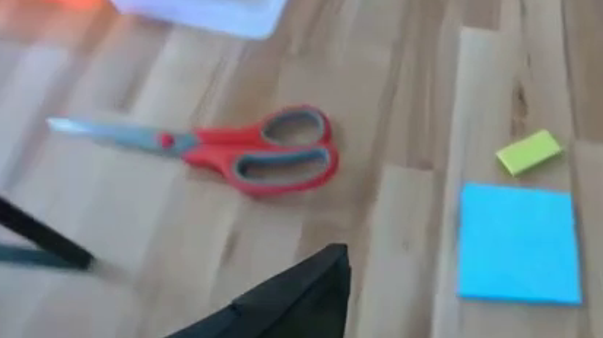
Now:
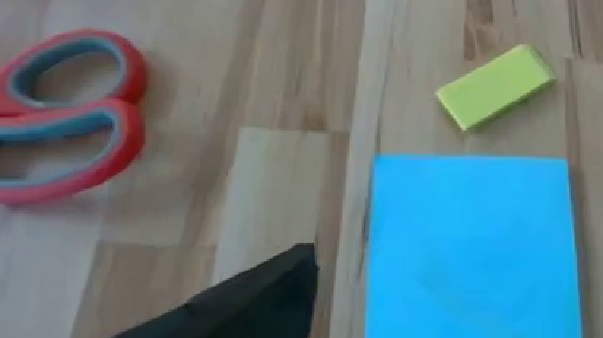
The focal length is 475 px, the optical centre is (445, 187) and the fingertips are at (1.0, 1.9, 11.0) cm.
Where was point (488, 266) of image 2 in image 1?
[526, 248]
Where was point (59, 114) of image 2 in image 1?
[290, 149]
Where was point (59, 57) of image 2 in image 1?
[286, 119]
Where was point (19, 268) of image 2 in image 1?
[260, 232]
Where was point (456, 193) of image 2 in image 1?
[508, 207]
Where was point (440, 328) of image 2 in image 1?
[500, 278]
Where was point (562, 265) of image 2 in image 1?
[568, 250]
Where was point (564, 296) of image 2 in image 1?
[569, 265]
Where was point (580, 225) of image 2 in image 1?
[578, 231]
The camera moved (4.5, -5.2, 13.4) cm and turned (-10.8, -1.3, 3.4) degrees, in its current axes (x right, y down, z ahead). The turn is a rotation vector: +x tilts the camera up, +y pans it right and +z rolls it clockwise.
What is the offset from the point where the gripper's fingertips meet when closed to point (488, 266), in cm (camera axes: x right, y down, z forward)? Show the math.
In image 1: (526, 248)
Lens distortion: small
With the camera's turn undone = (526, 248) rotated by (10.8, 1.3, -3.4) degrees = (538, 153)
Parallax in y = 153 - 266 = -113 px
Pixels from centre = 153 - 187 = -34 px
Depth = (focal length * move down - pixels from centre * move ahead) / parallax = (475 * (-5.2) - (-34) * 13.4) / (-113) = (-2470 - (-455.6)) / (-113) = -2014.4 / (-113) = 17.8 cm
Right of the camera = (x - centre x) * depth / focal length = (488 - 445) * 17.8 / 475 = 1.6 cm
Down from the camera = (y - centre y) * depth / focal length = (266 - 187) * 17.8 / 475 = 3.0 cm
Offset = (right, down, depth) - fingertips = (1.6, 3.0, 17.8) - (1.0, 1.9, 11.0) = (0.6, 1.1, 6.8) cm
Between the fingers? no
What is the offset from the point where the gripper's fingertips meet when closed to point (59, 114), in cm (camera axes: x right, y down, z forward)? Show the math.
In image 1: (290, 149)
Lens distortion: small
With the camera's turn undone = (290, 149) rotated by (10.8, 1.3, -3.4) degrees = (292, 66)
Parallax in x = 292 - 59 = 233 px
Pixels from centre = 292 - 445 = -153 px
Depth = (focal length * move right - pixels from centre * move ahead) / parallax = (475 * 4.5 - (-153) * 13.4) / 233 = (2137.5 - (-2050.2)) / 233 = 4187.7 / 233 = 18.0 cm
Right of the camera ≈ -14.9 cm
Down from the camera ≈ -2.8 cm
Offset = (right, down, depth) - fingertips = (-14.9, -2.8, 18.0) - (1.0, 1.9, 11.0) = (-15.9, -4.7, 7.0) cm
Between the fingers? no
